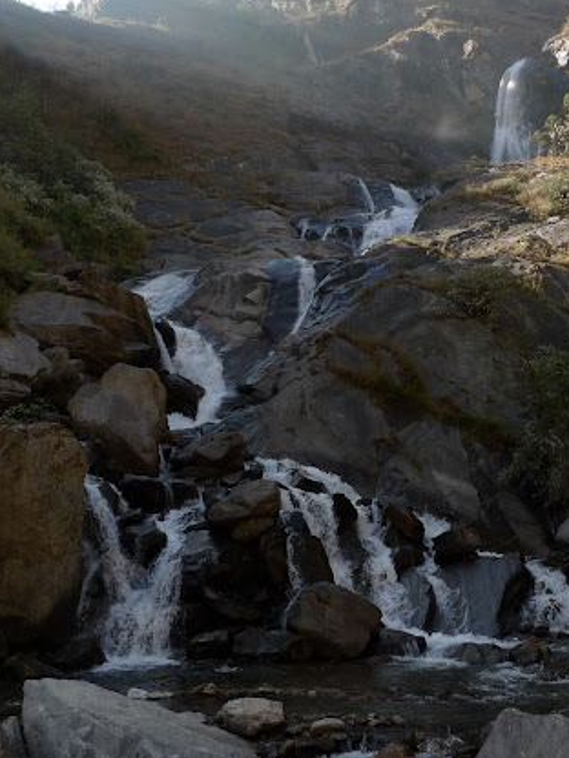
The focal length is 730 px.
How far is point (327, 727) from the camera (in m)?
6.914
